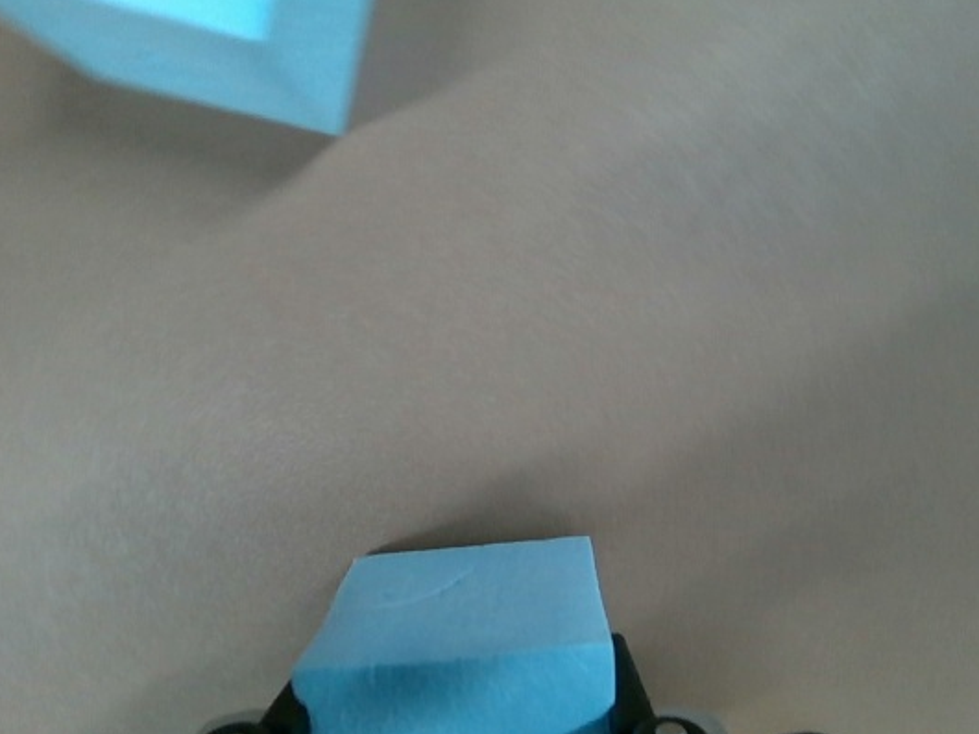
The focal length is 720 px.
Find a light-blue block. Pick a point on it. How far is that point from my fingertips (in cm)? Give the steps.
Where the fingertips would meet: at (470, 666), depth ≈ 16.4 cm
Light-blue block: at (453, 681), depth ≈ 12.1 cm
Forward = object depth − fingertip depth = 12.1 − 16.4 = -4.3 cm
Right of the fingertips ≈ 0.0 cm
Down from the fingertips ≈ -1.3 cm
Distance = √(forward² + right² + down²) = √((-4.3)² + 0.0² + (-1.3)²) = 4.5 cm
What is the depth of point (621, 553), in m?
0.185
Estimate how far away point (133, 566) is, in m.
0.186
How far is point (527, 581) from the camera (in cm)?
15.3
